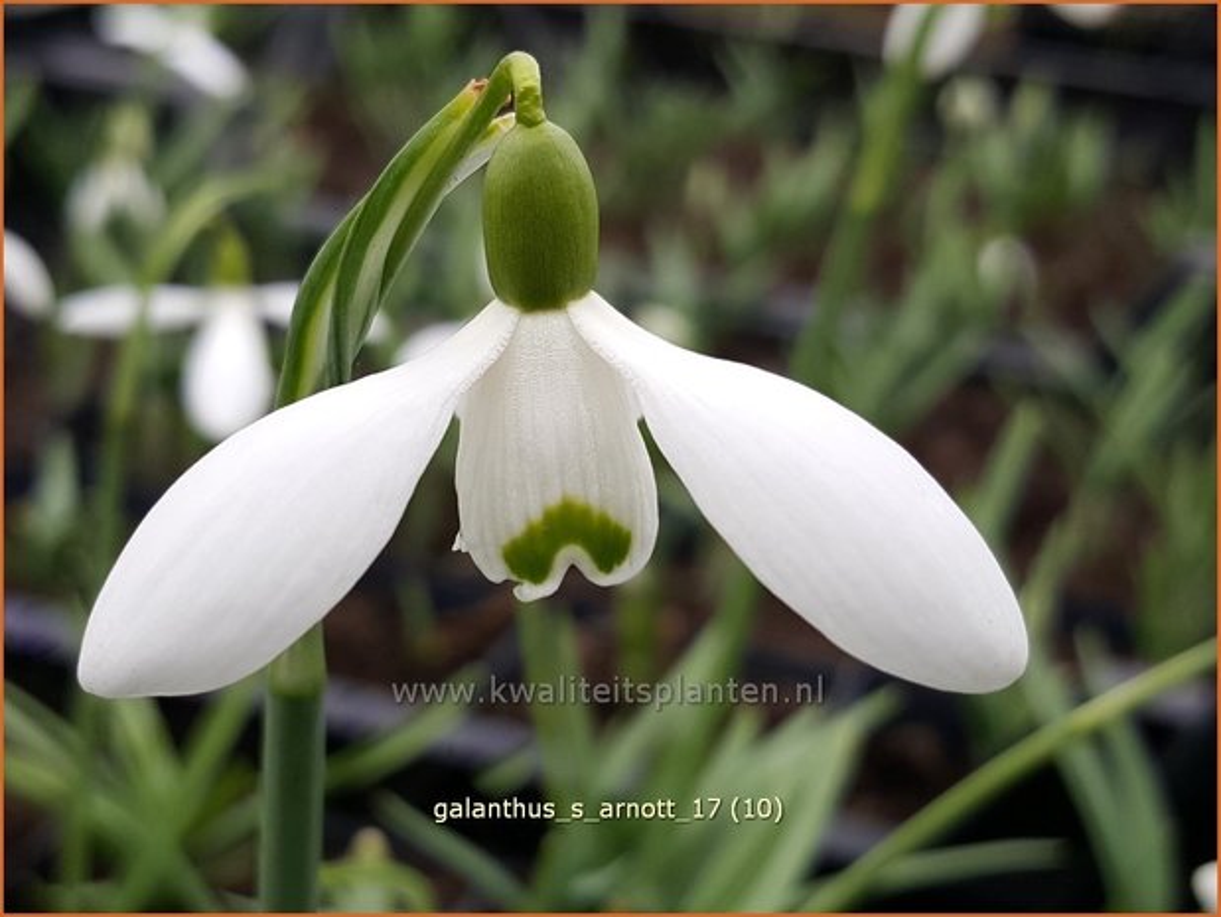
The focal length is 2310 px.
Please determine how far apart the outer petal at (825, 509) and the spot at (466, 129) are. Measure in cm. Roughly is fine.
2 cm
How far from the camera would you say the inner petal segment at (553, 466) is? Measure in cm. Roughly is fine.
10 cm
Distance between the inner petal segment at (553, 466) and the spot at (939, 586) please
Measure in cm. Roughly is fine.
2 cm
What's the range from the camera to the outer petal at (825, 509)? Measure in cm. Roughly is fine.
9 cm
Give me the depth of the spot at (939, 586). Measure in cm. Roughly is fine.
9 cm
